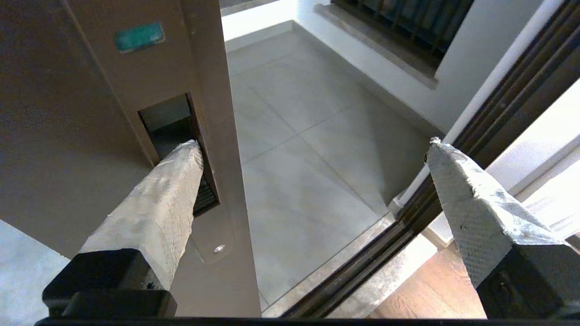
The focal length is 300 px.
What's the length of the vector from point column 517, row 50 to point column 395, row 183? I need it in metres. Roughly is fine. Just the number. -> 0.9
What's the length of the vector from point column 385, row 186 to point column 552, row 114? I need it in metres. Roughly is fine. Just the number. -> 0.9
What's the length of the vector from point column 356, row 80 to point column 424, row 84? I need it in metres. Roughly is fine. Just the number. -> 0.5
Please tell me the depth of point column 517, row 50 as seen from the camera. I need it in metres. Roughly is fine. Just the number. -> 0.7
